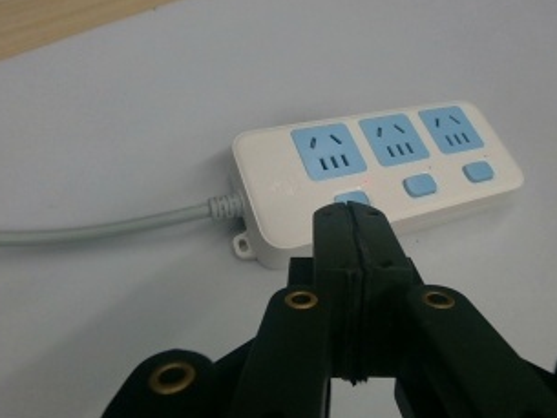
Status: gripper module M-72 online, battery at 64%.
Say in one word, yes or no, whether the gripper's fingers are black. Yes
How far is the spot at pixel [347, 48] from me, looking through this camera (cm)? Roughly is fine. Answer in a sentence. From the lens, the spot at pixel [347, 48] is about 30 cm away.
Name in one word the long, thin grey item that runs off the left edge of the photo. Cable
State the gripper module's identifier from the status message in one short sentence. The gripper module's identifier is M-72.
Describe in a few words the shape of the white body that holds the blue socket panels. Long rectangle with rounded corners
